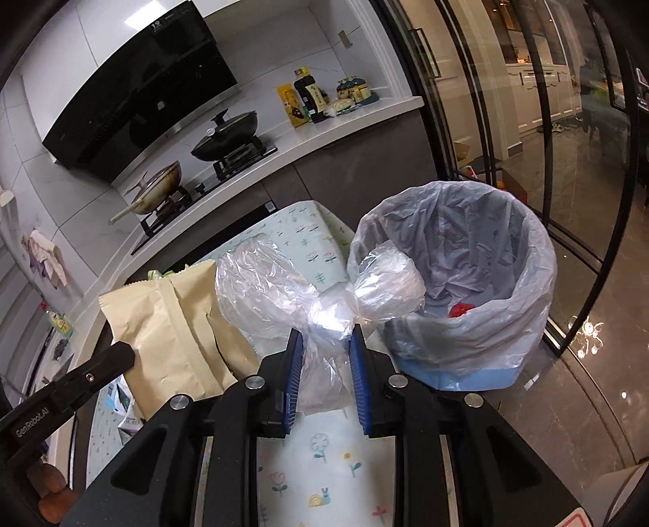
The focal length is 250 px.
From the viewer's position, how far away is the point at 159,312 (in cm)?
14.2

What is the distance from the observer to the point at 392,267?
0.454 ft

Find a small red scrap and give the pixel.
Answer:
(458, 310)

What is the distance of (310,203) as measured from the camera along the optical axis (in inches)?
19.99

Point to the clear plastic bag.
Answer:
(259,292)

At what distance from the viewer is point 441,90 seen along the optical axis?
66.5 centimetres

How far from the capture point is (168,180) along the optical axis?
85.7 centimetres

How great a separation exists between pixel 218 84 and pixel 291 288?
128.7 centimetres

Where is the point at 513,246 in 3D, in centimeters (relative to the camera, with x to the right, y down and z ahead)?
(27.3, -3.9, 29.1)

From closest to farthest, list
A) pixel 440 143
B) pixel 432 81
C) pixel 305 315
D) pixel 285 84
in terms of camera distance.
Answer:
pixel 305 315, pixel 432 81, pixel 440 143, pixel 285 84

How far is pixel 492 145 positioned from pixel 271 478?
0.933m

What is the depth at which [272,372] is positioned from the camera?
86mm

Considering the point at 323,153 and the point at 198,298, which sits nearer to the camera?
the point at 198,298

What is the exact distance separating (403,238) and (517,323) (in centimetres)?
23.8

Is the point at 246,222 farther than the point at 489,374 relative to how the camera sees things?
Yes

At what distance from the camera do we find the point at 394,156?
823mm

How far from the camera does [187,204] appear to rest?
33.85 inches

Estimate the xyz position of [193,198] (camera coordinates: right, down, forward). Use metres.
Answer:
(-0.546, -0.308, 0.902)

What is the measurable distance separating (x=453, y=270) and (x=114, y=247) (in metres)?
1.380

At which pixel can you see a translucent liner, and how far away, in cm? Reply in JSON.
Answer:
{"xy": [486, 226], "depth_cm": 33.3}
